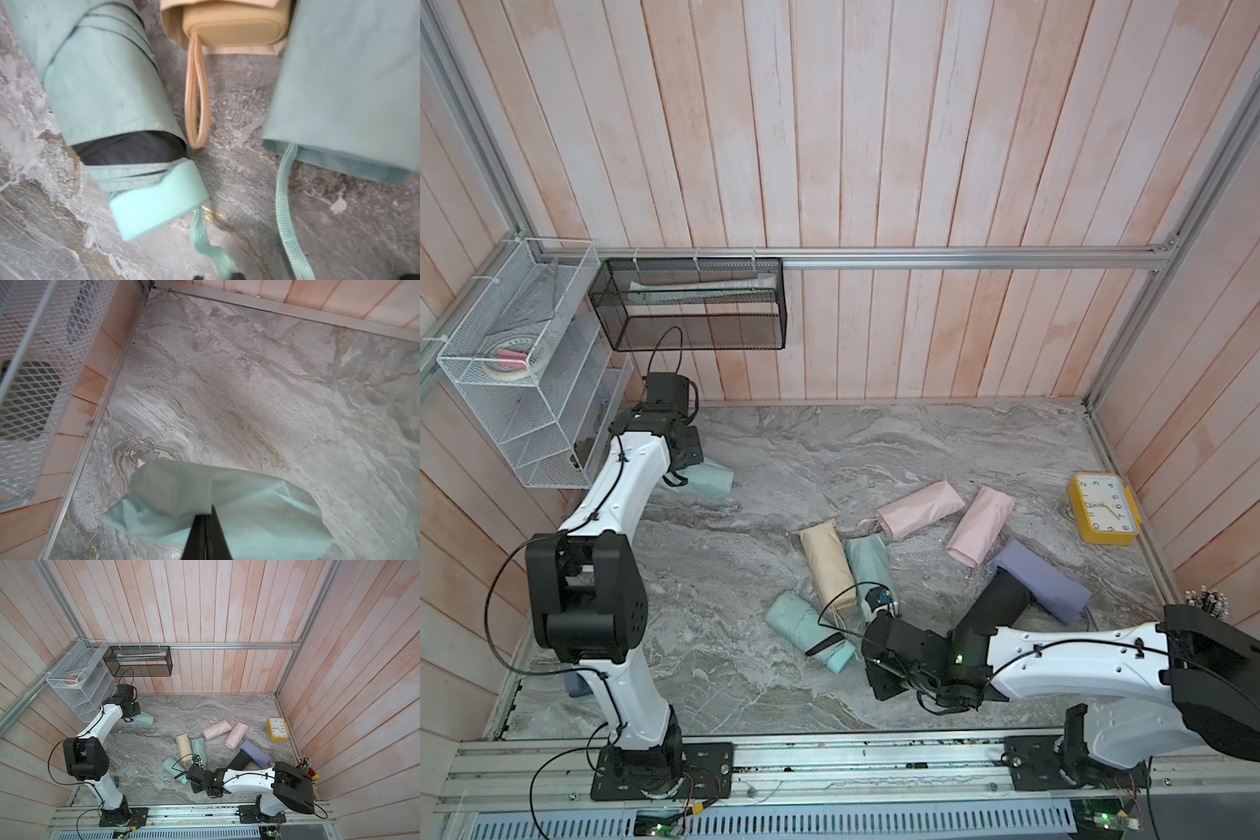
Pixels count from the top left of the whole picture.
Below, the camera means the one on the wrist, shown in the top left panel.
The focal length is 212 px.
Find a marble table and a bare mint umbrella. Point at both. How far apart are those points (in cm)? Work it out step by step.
Marble table: pixel (355, 242), depth: about 10.9 cm
Bare mint umbrella: pixel (106, 88), depth: about 10.2 cm
Difference across the image: about 14.4 cm
Depth difference = 10.9 - 10.2 = 0.7 cm
Straight-line distance = sqrt(difference across the image^2 + depth difference^2) = sqrt(14.4^2 + 0.7^2) = 14.4 cm
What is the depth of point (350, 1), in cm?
7.4
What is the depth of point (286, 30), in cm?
10.5
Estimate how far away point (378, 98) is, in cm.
6.8
